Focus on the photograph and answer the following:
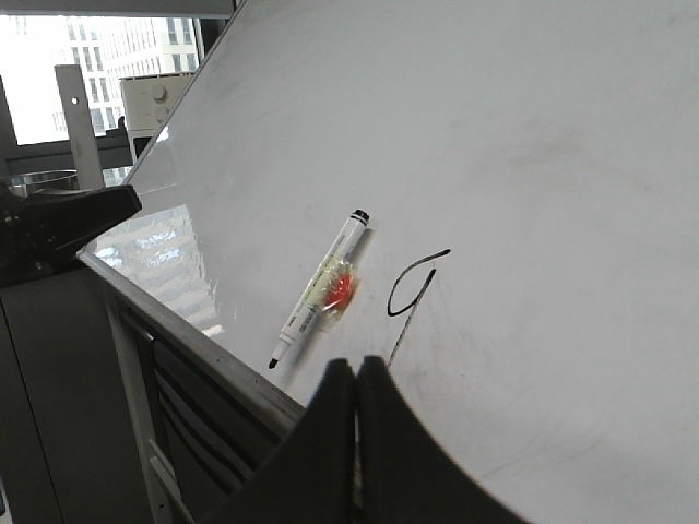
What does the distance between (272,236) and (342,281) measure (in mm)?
149

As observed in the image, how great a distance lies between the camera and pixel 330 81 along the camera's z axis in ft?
2.02

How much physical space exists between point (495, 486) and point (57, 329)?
1010 millimetres

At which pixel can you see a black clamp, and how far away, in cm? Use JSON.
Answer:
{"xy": [60, 224], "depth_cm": 38.8}

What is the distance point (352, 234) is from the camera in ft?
1.40

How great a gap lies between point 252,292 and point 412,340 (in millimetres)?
211

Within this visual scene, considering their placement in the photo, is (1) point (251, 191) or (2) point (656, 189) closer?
(2) point (656, 189)

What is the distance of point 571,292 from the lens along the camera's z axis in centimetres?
30.2

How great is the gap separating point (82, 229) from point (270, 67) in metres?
0.45

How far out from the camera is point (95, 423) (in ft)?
3.73

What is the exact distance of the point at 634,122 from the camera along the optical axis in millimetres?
330

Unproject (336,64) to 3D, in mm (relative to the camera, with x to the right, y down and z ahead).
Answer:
(-20, -217, 625)

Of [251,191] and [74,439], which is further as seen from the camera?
[74,439]

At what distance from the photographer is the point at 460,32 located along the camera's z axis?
19.39 inches

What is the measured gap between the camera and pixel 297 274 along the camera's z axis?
1.572 feet

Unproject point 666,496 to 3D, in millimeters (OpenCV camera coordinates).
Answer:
(131, 103, 226)

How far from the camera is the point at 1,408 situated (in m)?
1.05

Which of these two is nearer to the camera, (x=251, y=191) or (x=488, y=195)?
(x=488, y=195)
